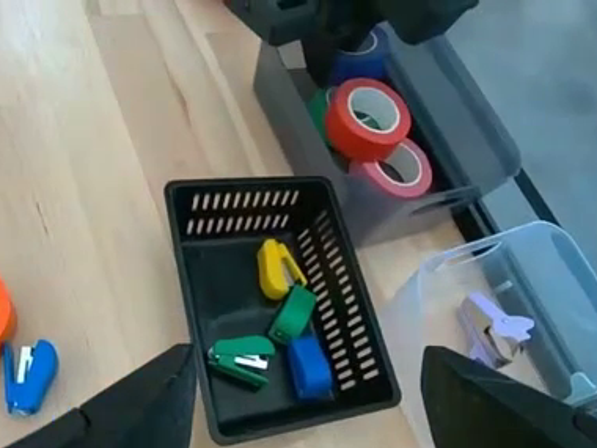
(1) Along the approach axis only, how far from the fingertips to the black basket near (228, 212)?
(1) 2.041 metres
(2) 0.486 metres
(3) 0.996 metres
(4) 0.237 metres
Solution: 4
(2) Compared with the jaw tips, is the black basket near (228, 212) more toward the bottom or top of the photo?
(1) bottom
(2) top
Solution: 2
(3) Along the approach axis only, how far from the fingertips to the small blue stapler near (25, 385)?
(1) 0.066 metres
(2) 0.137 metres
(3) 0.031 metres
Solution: 2
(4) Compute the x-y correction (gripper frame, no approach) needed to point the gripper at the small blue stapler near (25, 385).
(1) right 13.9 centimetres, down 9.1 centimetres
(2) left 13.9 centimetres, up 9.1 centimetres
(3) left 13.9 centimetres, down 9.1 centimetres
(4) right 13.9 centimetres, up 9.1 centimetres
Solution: 3
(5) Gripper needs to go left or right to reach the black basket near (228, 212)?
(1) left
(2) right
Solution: 1
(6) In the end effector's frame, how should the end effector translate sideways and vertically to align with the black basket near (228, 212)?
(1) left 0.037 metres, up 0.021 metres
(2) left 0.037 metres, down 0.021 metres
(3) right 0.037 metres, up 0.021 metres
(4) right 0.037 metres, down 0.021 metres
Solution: 2
